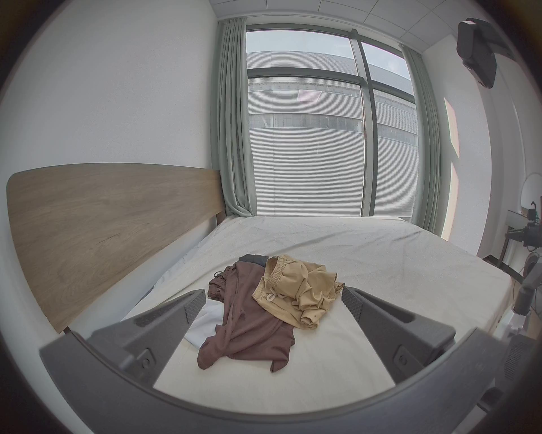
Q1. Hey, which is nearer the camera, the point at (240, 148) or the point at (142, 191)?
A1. The point at (142, 191), it seems.

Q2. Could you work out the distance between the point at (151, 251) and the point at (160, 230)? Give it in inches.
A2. Somewhere around 4.4 inches.

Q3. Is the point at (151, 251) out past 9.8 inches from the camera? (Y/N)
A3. Y

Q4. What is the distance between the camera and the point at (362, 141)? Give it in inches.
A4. Roughly 55.8 inches.

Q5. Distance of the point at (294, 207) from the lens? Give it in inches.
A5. Approximately 63.4 inches.

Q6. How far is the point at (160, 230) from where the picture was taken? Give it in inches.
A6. The camera is 22.9 inches from the point at (160, 230).

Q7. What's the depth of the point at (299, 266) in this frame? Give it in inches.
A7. Around 17.0 inches.

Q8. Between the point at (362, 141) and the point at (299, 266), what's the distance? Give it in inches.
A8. approx 67.8 inches

